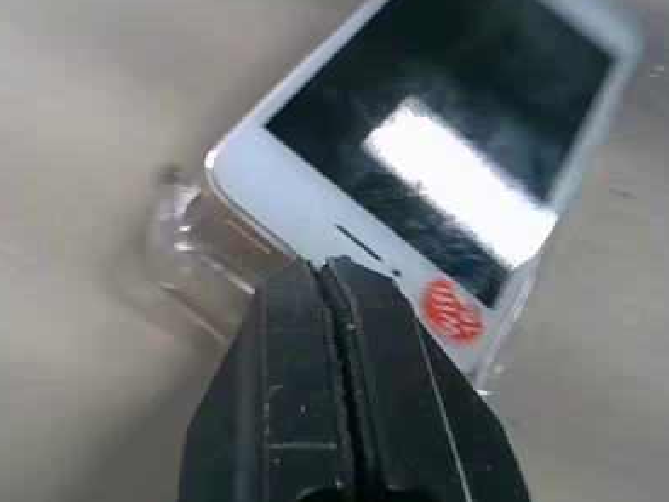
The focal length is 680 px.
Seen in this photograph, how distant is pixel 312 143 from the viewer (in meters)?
0.118

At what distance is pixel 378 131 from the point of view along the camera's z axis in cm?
12.7

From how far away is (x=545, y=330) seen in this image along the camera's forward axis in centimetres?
13.0

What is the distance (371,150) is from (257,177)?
24 millimetres

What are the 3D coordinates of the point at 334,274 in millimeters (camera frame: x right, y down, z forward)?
(0, 3, 85)

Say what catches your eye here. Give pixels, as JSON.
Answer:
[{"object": "clear plastic phone case", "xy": [174, 233]}]

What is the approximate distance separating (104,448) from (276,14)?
105 mm

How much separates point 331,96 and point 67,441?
7.6cm

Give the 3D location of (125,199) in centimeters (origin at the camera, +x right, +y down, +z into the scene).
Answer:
(-3.5, -0.8, 10.8)

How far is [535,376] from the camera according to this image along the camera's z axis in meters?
0.123

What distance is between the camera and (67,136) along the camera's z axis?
0.110 meters

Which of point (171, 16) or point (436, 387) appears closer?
point (436, 387)

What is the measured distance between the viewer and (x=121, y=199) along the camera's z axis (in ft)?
0.354

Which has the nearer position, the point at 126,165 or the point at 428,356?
the point at 428,356

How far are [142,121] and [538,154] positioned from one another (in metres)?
0.082

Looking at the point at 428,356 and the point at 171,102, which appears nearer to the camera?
the point at 428,356

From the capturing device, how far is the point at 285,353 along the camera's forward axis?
0.227ft

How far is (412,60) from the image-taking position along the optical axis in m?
0.142
